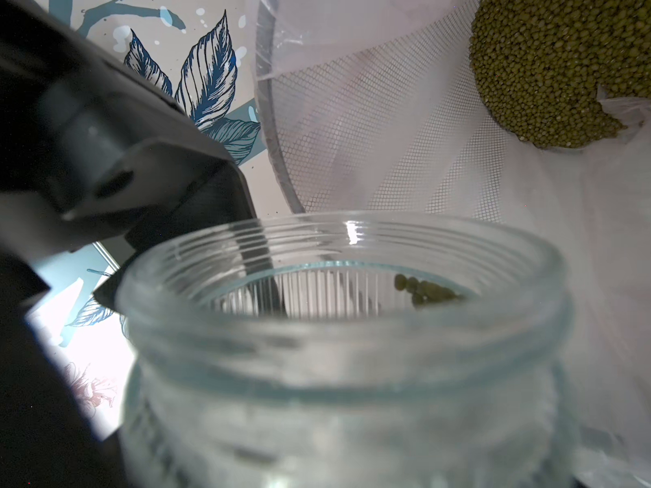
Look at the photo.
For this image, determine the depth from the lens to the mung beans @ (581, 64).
About 22.7 cm

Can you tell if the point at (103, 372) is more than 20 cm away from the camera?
Yes

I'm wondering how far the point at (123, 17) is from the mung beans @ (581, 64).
About 59.2 cm

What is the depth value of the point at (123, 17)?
About 41.2 cm

